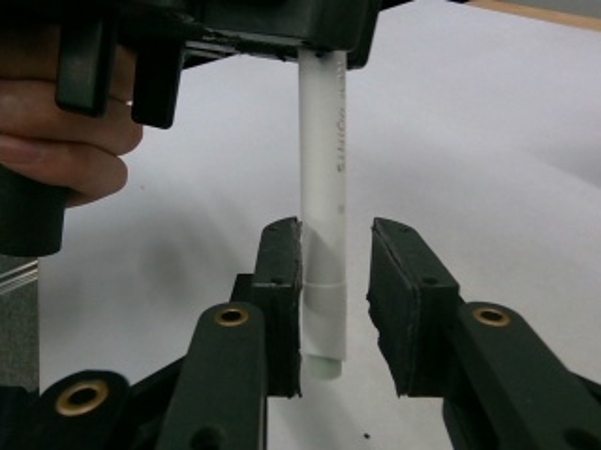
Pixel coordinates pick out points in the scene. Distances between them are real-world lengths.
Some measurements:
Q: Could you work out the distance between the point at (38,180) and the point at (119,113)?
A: 3.9 centimeters.
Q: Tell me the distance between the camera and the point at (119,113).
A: 16.1 centimeters.
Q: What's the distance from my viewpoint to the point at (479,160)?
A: 25.3 centimeters.
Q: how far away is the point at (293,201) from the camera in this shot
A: 24.8 centimeters.
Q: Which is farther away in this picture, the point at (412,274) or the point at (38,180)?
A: The point at (38,180).
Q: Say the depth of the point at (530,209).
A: 21.3 centimeters.
